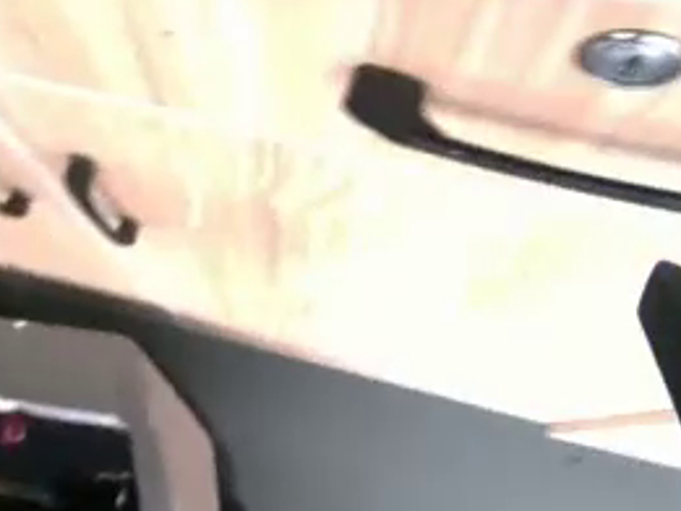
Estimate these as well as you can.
Which one is farther, camera-wise: the spot at pixel <400, 175> or the spot at pixel <283, 22>?
I think the spot at pixel <400, 175>.

Which is closer: the spot at pixel <6, 275>, the spot at pixel <217, 1>?
It looks like the spot at pixel <217, 1> is nearer.

Now find how far the spot at pixel <332, 40> is from the spot at pixel <277, 509>. Give it in cm.
My estimate is 90.4 cm.

how far the spot at pixel <6, 275> from the spot at pixel <283, 22>
Give it in cm.
About 92.3 cm apart.

Out of the spot at pixel <277, 509> and the spot at pixel <332, 40>, which one is the farther away?
The spot at pixel <277, 509>, I'd say.

Please verify whether the lens is less than 200 cm from the spot at pixel <497, 478>. (yes/no)
yes

